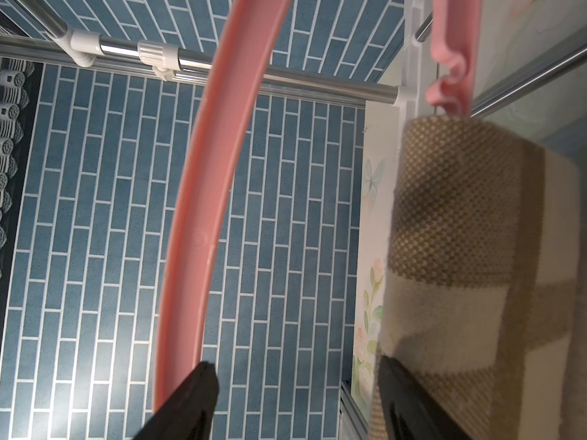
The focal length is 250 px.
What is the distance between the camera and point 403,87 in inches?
14.58

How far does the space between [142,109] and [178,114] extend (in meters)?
0.09

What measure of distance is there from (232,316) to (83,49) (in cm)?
54.6

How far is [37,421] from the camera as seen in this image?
553mm

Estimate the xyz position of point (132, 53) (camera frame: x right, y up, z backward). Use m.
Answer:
(-0.211, 0.202, -0.326)

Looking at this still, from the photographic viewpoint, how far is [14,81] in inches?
23.66

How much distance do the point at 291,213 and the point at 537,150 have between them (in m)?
0.57

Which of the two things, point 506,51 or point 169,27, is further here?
point 169,27

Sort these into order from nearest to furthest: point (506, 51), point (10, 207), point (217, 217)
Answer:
point (217, 217) < point (506, 51) < point (10, 207)

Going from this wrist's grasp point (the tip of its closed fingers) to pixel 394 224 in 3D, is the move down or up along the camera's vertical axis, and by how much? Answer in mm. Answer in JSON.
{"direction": "up", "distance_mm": 51}

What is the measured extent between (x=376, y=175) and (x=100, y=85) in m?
0.71

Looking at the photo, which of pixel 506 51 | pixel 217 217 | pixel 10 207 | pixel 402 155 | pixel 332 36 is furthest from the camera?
pixel 10 207

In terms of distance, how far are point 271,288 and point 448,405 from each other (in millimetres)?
582

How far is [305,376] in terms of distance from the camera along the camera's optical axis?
640mm

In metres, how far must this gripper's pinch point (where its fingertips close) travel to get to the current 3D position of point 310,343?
0.61

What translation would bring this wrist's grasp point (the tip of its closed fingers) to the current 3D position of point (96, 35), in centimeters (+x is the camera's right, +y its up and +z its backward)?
(-24.8, 26.9, -22.1)

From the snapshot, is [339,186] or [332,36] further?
[339,186]

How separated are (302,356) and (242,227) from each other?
0.35m

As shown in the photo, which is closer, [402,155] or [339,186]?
[402,155]

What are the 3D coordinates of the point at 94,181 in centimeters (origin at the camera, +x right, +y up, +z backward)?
(-49.2, 8.8, -60.6)

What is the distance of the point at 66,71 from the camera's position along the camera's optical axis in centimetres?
62.2

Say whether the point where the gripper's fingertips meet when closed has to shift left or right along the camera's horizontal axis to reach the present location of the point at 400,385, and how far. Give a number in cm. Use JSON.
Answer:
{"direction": "right", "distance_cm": 3.3}

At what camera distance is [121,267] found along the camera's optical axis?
0.60m

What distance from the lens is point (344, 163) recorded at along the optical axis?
0.70 m

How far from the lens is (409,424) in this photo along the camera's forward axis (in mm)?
69

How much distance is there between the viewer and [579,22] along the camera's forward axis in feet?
0.68

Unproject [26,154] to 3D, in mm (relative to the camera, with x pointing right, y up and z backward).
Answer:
(-642, 146, -591)
